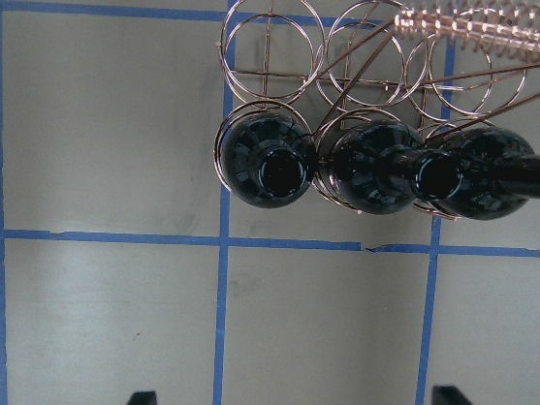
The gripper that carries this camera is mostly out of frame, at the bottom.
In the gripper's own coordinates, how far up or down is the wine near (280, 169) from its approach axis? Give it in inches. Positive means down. -3
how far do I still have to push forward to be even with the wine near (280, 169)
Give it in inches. 3
